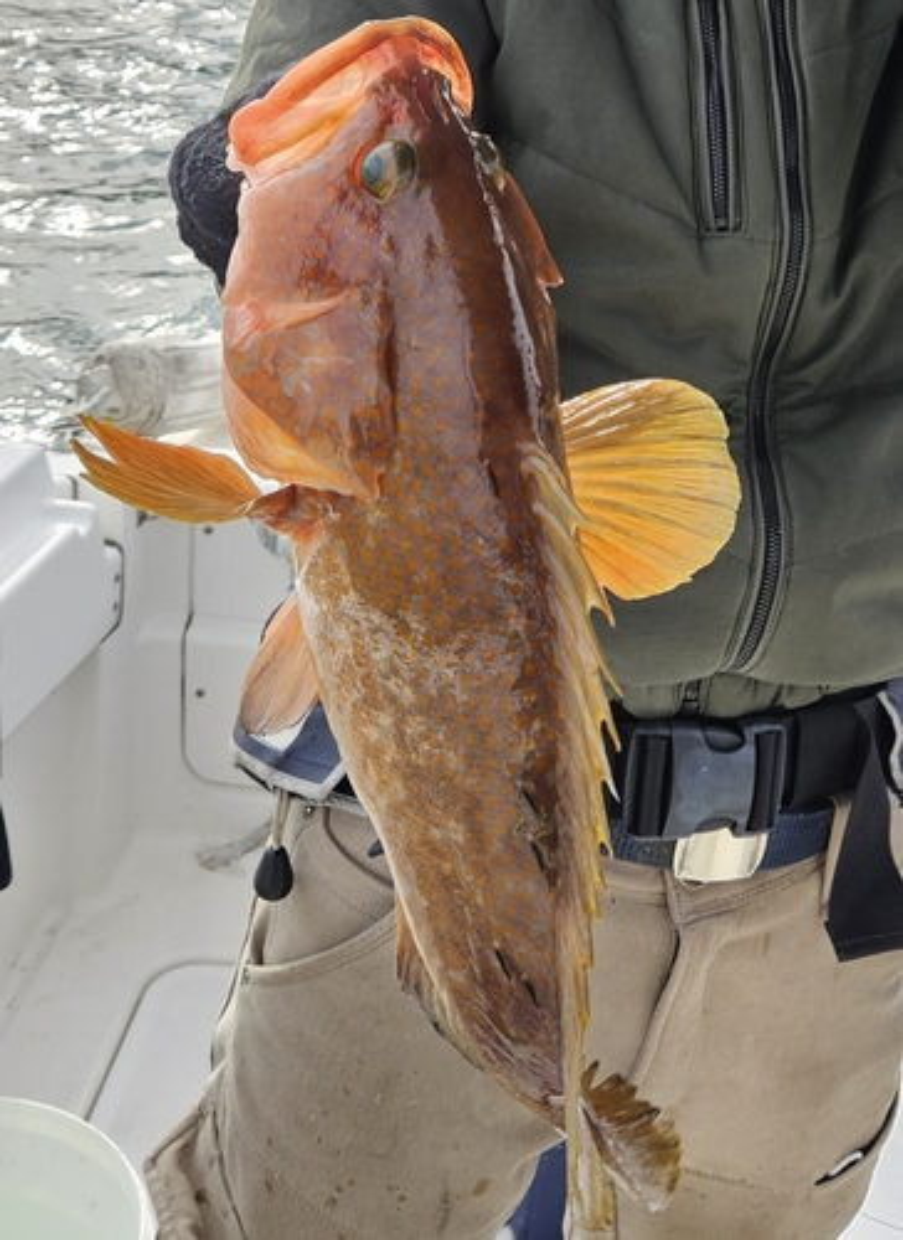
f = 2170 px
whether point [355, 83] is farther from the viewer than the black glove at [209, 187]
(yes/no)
no
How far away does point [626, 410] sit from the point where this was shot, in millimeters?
About 925 millimeters from the camera.
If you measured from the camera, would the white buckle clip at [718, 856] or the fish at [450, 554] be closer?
The fish is closest.
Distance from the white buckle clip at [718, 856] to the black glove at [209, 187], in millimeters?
The distance is about 553 millimeters.
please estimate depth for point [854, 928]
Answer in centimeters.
About 137.2 centimeters from the camera.
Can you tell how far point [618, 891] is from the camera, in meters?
Close to 1.372 meters.
